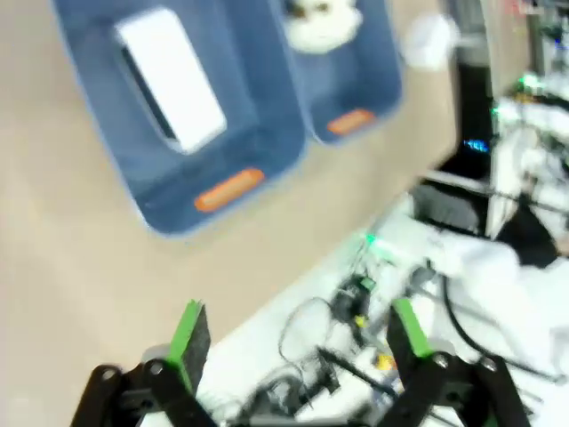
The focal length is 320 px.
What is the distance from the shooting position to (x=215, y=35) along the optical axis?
13.00 inches

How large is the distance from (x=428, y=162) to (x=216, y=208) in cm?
60.2

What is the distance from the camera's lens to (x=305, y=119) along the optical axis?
1.097 ft

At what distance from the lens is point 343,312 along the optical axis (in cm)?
90.1

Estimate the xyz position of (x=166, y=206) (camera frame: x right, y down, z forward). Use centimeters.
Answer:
(-12.7, -1.2, 33.3)

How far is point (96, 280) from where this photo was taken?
0.326 meters

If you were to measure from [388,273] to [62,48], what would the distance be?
0.982 m

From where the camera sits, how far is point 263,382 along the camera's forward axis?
0.784 meters

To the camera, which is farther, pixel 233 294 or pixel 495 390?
pixel 233 294

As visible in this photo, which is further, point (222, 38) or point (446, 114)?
point (446, 114)

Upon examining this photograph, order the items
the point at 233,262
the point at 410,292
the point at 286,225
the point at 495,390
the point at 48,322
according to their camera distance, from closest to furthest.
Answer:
the point at 495,390 < the point at 48,322 < the point at 233,262 < the point at 286,225 < the point at 410,292

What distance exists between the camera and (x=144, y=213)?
0.286m

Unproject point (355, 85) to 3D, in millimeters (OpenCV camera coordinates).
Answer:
(115, -215, 485)

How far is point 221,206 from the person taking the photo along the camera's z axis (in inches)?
12.22

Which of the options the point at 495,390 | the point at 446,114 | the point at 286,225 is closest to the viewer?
the point at 495,390

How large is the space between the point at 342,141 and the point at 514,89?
184.8cm

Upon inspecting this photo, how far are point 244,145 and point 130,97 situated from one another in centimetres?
15.6

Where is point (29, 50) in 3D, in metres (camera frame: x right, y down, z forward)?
(-0.253, -0.167, 0.215)

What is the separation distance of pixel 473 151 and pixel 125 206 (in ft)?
8.884

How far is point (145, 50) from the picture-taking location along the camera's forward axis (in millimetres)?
226

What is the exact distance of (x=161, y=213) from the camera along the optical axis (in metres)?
0.320

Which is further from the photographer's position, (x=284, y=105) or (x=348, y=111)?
(x=348, y=111)

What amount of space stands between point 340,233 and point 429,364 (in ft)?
1.617
